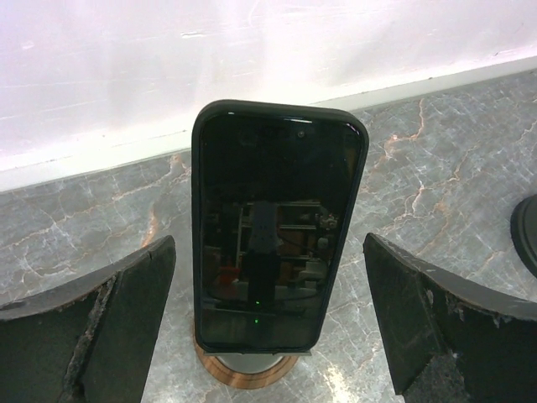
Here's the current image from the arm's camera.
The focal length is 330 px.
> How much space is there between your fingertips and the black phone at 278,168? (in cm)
3.5 cm
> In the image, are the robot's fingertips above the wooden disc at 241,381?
yes
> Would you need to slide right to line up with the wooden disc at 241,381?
no
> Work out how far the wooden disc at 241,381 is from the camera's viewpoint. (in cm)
25.3 cm
